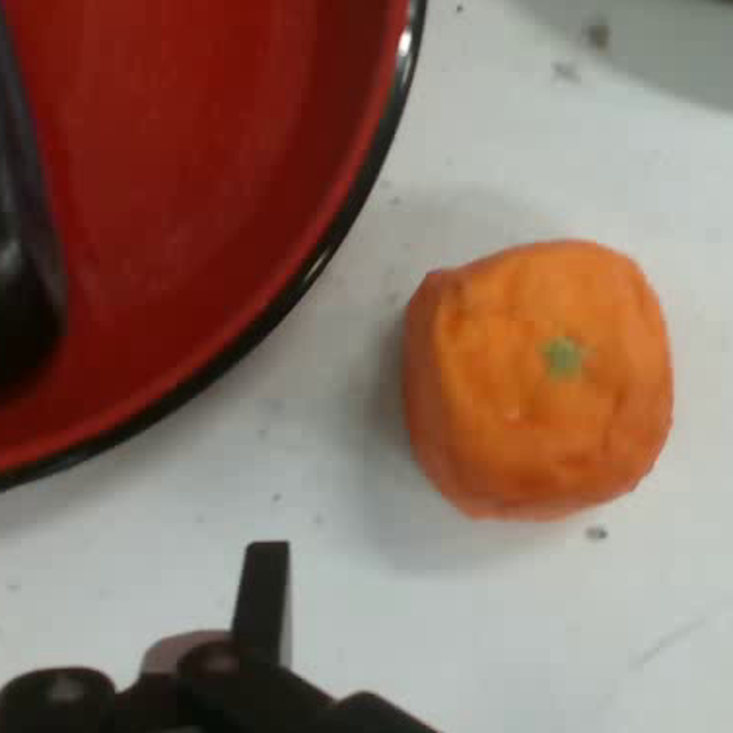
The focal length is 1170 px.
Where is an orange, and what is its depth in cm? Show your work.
Pixel: (535, 343)
Edge pixels: (518, 248), (556, 516)
Apparent span = √((556 - 518)² + (516 - 248)²) = 271 px
Real span ≈ 5.4 cm
Depth = focal length × real span / apparent span = 1170 × 5.4 / 271 = 23.3 cm
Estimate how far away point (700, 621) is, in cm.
26.9
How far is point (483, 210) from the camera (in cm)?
28.2
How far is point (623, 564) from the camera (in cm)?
27.1
